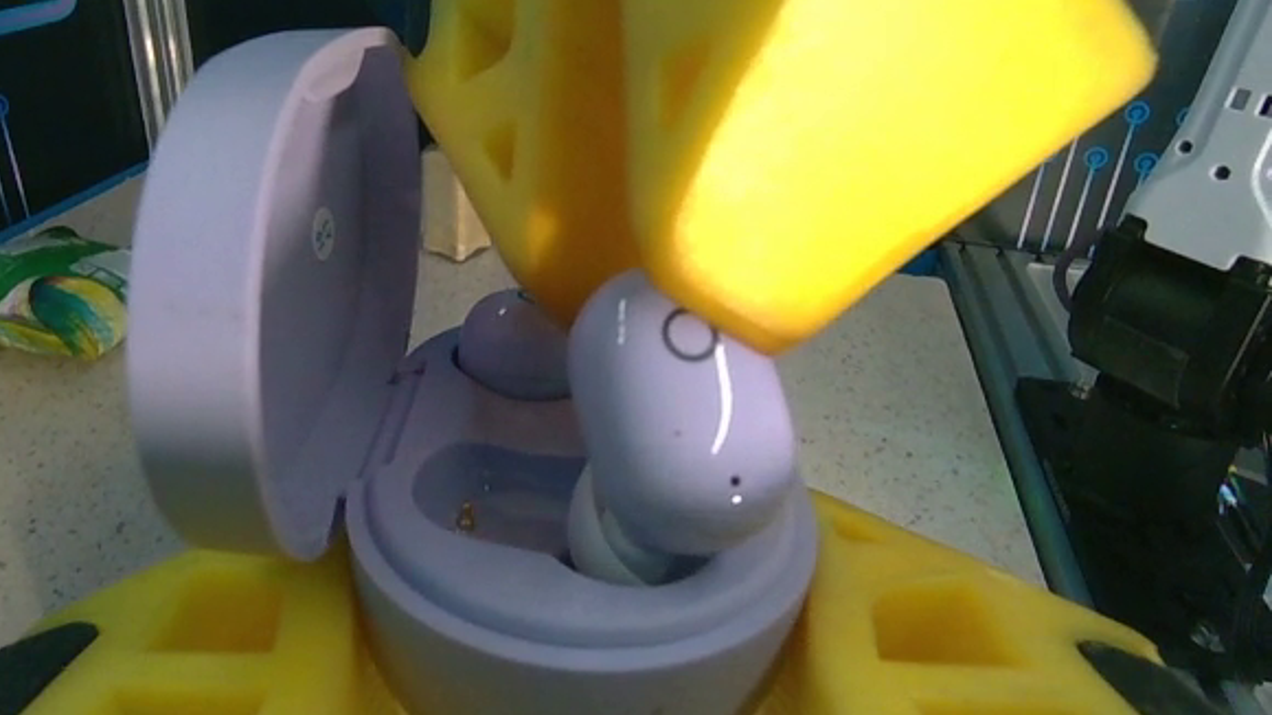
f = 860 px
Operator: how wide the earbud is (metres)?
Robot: 0.014
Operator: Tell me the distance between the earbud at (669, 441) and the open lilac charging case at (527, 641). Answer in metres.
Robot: 0.022
